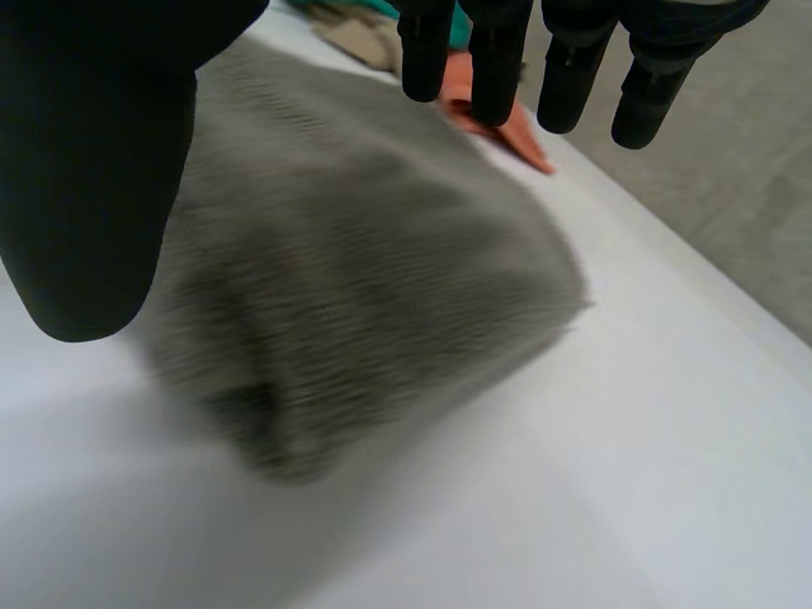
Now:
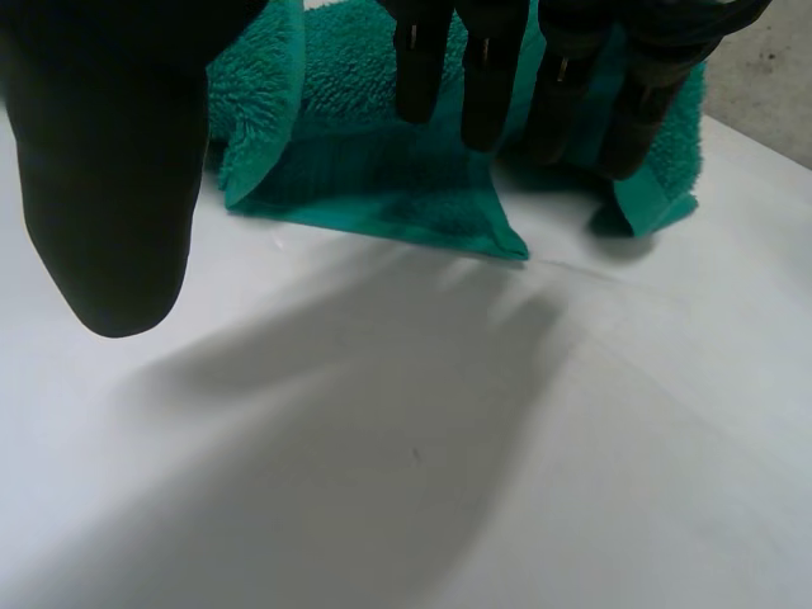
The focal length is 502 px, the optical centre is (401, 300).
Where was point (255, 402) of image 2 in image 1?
out of view
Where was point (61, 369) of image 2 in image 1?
out of view
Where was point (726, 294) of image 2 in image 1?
out of view
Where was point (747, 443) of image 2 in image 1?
out of view
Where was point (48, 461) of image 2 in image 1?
out of view
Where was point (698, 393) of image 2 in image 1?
out of view
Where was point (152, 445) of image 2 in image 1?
out of view
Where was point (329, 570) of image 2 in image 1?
out of view
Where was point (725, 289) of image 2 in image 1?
out of view
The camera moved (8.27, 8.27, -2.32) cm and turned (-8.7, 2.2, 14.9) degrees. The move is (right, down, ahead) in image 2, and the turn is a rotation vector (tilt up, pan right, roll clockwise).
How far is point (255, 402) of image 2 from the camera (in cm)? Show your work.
Match in image 1: out of view, so can't triangulate
Depth ≈ 13.3 cm
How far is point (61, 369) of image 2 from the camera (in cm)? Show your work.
Match in image 1: out of view, so can't triangulate
Depth ≈ 12.3 cm
